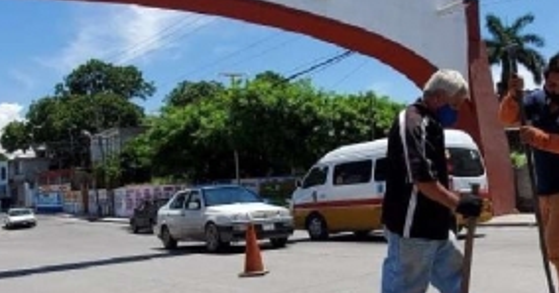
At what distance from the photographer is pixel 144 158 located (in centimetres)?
4422

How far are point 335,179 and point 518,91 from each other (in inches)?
485

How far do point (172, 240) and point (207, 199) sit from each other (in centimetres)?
190

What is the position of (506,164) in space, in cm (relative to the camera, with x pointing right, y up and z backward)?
(676, -53, -2194)

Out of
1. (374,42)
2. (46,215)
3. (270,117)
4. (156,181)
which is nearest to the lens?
(374,42)

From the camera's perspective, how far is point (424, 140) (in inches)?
167

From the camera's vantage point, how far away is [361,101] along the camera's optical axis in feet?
114

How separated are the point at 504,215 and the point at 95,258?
1186cm

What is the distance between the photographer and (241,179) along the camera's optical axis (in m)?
37.6

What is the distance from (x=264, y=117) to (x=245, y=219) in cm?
1859

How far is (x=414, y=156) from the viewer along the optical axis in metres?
4.21

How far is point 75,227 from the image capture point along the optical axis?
4430 centimetres

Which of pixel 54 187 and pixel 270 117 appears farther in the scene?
pixel 54 187

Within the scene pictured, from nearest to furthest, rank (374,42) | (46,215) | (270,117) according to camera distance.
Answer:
(374,42), (270,117), (46,215)

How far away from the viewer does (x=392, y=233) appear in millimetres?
4378

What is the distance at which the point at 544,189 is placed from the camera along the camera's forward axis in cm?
510

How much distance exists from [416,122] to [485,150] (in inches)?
689

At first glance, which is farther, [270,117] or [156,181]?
[156,181]

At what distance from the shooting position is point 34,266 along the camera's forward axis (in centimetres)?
1599

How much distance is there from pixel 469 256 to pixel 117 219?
159ft

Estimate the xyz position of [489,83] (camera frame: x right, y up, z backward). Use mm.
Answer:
(6103, 1826, -21618)

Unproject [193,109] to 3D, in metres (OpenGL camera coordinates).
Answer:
(-4.39, 1.92, -39.61)

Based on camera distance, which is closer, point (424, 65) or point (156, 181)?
point (424, 65)
